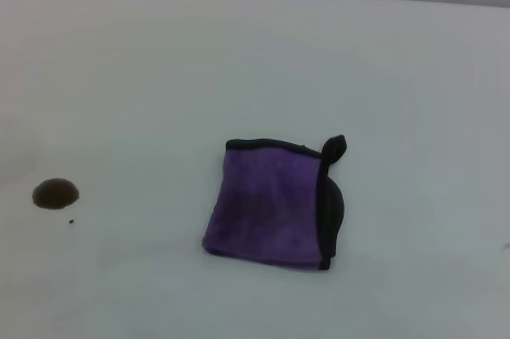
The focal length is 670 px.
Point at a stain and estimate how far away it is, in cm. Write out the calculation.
Pixel: (55, 193)
Edge pixels: (33, 194), (78, 194)
Apparent size = 78 − 33 = 45 px
True size ≈ 4.0 cm
Depth = focal length × true size ÷ apparent size = 670 × 4.0 ÷ 45 = 59.6 cm
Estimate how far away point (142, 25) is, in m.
0.712
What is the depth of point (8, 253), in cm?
56.3
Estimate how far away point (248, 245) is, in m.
0.559
